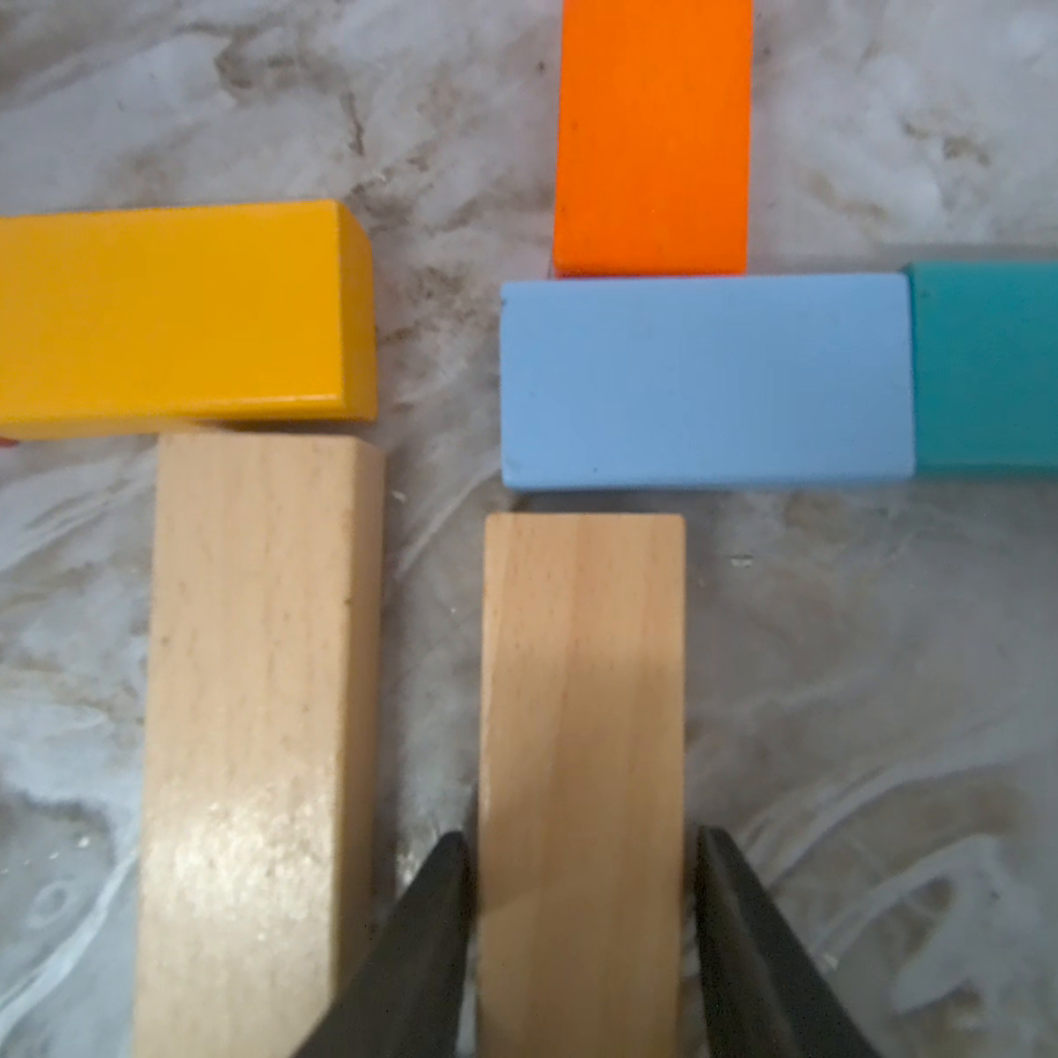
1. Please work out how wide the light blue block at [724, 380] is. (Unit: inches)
Probably around 1.1 inches.
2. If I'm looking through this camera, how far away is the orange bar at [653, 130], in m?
That's 0.088 meters.
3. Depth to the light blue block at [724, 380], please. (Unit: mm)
I'd say 85 millimeters.
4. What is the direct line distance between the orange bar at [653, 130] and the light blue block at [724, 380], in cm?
My estimate is 3.7 centimeters.
